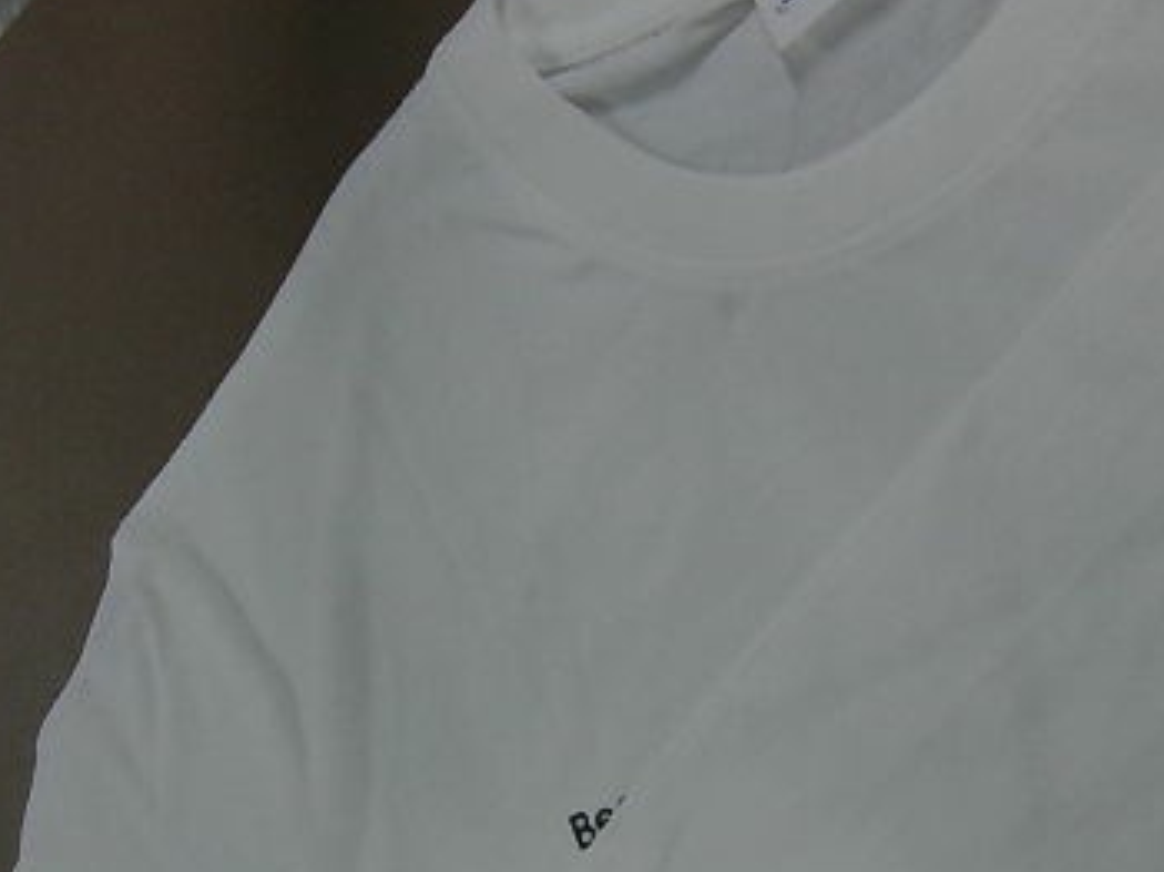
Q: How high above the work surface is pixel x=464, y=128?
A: 0.0 centimeters
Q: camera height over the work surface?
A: 29.7 centimeters
